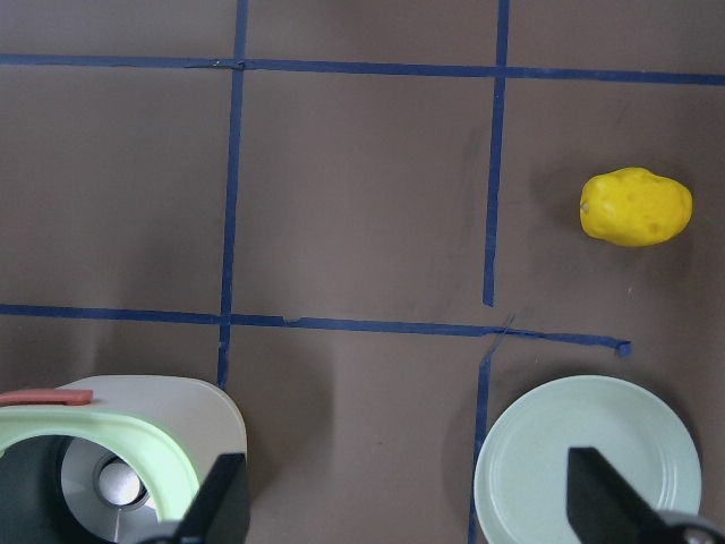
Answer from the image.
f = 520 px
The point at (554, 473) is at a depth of 48.1 cm.
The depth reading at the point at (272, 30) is 49.0 cm.
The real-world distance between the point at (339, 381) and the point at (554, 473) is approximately 21.5 cm.
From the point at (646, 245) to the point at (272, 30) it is 38.8 cm.
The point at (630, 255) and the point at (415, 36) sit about 28.4 cm from each other.
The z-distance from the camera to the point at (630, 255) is 48.3 cm.
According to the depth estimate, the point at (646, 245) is 44.8 cm from the camera.
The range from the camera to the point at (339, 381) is 49.4 cm.
